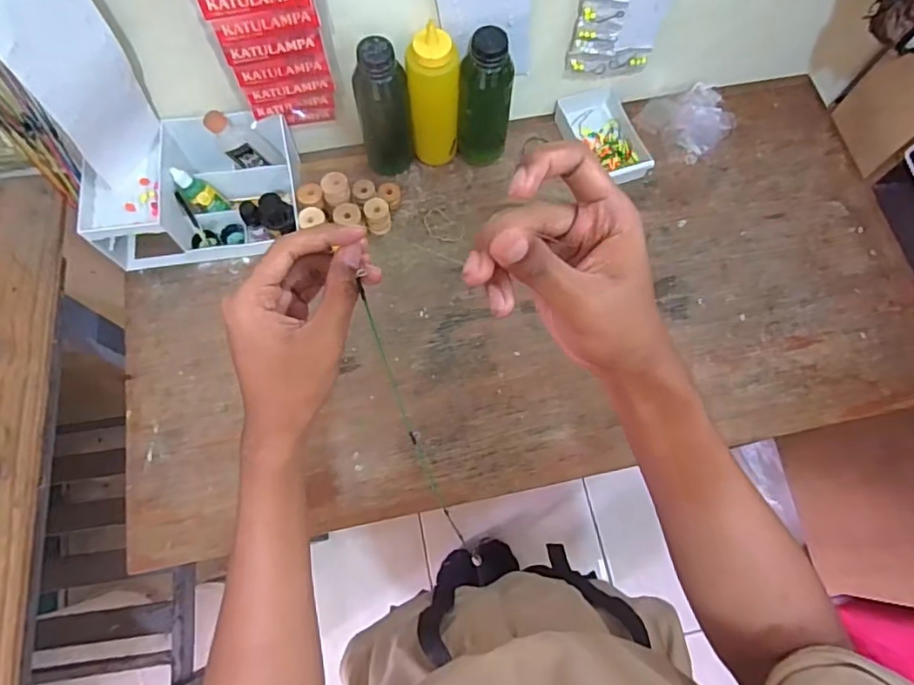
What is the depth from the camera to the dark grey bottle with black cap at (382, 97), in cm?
69.3
